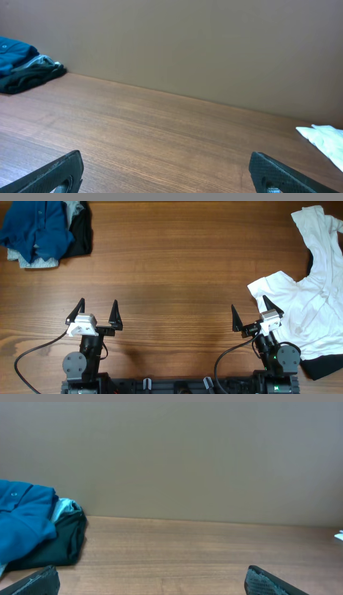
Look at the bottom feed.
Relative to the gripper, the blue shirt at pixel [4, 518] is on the left.
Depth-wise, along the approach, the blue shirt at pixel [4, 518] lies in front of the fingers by 0.265 metres.
